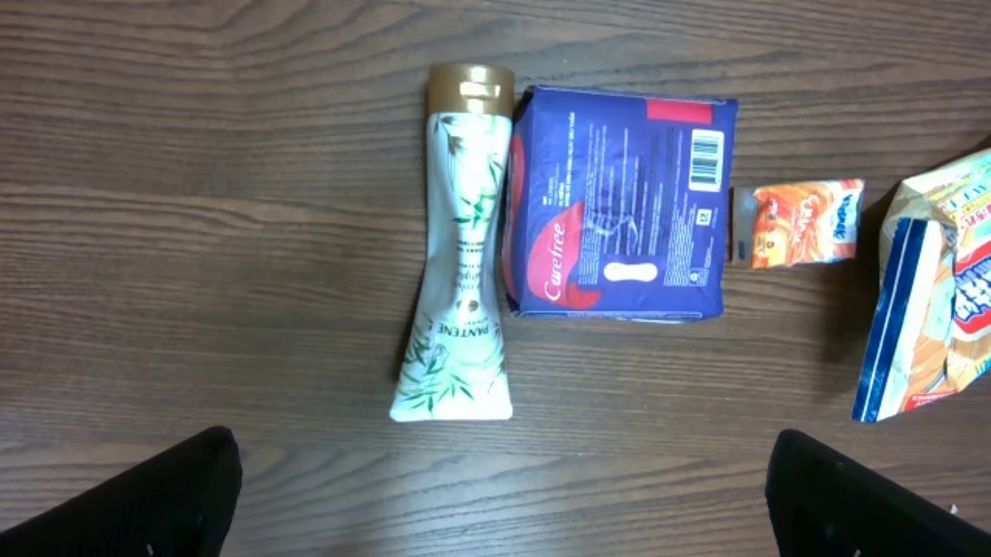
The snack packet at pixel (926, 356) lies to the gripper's right.
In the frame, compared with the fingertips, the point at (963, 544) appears lower.
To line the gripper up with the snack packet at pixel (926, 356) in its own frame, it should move 25.6 cm right and 9.9 cm down.
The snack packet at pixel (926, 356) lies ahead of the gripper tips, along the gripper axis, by 17.6 cm.
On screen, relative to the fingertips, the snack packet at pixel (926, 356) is higher.
